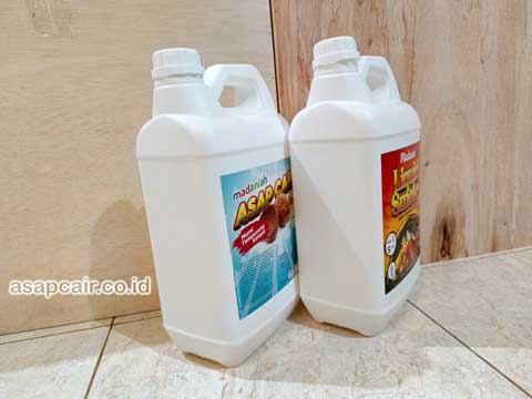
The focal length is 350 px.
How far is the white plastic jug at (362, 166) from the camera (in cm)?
43.5
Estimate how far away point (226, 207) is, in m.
0.34
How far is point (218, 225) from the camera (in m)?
0.34
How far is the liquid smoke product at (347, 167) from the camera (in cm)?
43.5
